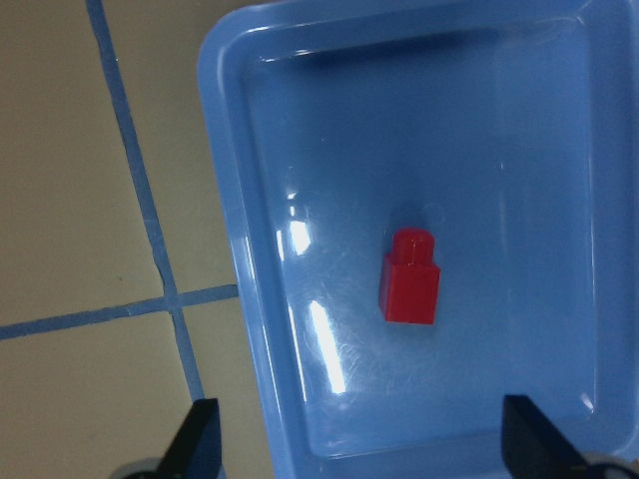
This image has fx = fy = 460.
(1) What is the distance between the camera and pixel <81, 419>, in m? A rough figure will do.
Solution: 0.33
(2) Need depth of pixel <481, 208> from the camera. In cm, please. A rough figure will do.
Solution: 31
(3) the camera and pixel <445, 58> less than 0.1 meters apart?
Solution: No
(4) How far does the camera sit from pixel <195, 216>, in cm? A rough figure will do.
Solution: 31
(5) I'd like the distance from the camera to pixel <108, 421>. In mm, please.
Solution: 335
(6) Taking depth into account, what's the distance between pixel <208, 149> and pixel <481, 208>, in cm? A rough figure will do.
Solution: 18
